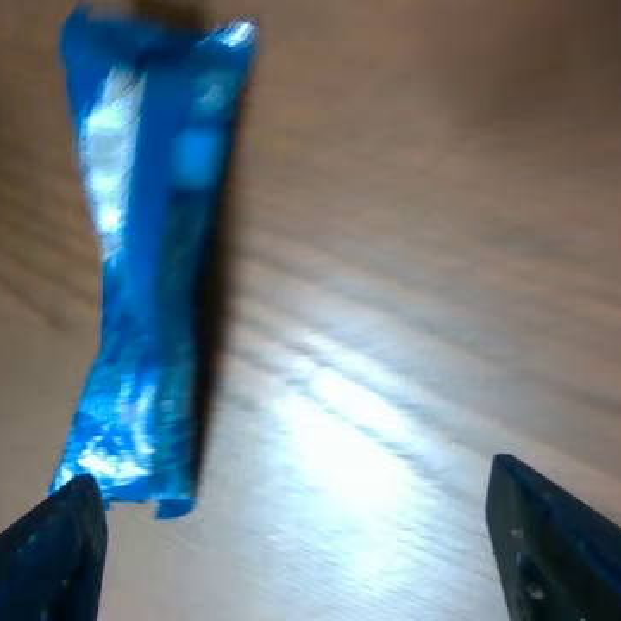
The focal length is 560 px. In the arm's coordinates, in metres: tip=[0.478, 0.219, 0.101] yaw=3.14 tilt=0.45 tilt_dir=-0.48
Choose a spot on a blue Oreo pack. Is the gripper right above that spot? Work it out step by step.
Blue Oreo pack: at (157, 76)
Spot straight below the gripper: (406, 345)
Offset right in the picture ≈ -0.078 m
Offset up in the picture ≈ 0.087 m
Picture right, in the arm's axes = (cos(yaw), sin(yaw)) = (cos(3.14), sin(3.14)) = (-1.000, 0.002)
Picture up, in the arm's axes = (-sin(yaw), cos(yaw)) = (-0.002, -1.000)
Move = offset right × picture right + offset up × picture up = -0.078 × (-1.000, 0.002) + 0.087 × (-0.002, -1.000) = (0.078, -0.087) m
New position = tip + move = (0.478, 0.219) + (0.078, -0.087) = (0.556, 0.132) m
Length of the move = √(0.078² + (-0.087)²) = 0.117 m
Lined up (within 0.02 m)? 0.117 ≥ 0.02, so no
